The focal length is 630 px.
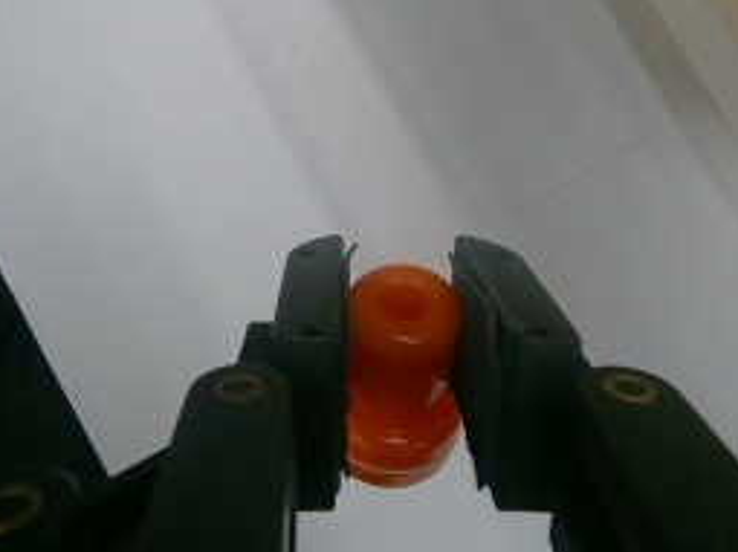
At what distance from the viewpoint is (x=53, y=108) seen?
29.3cm

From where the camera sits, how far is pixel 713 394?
0.898 ft

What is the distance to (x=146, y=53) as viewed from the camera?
292 mm

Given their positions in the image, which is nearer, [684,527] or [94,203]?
[684,527]

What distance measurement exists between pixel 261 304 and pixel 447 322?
0.198 m

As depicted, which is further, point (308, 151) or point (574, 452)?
point (308, 151)

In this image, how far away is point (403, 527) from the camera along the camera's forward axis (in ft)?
0.915

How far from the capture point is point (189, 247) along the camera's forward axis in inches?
11.32

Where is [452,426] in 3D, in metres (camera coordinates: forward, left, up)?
(0.105, -0.014, -0.025)

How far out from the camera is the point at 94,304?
289mm

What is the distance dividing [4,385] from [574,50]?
1.183 feet

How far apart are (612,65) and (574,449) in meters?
0.252

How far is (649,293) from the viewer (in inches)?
10.90

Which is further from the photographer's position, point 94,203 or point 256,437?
point 94,203

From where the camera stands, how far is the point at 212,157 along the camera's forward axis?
289 millimetres

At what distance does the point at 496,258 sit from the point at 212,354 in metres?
0.209

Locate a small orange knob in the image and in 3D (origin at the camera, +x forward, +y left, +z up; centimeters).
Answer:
[403, 368], at (9.4, -0.5, -1.4)

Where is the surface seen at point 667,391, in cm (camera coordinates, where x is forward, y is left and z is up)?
(7.3, -3.4, -1.3)
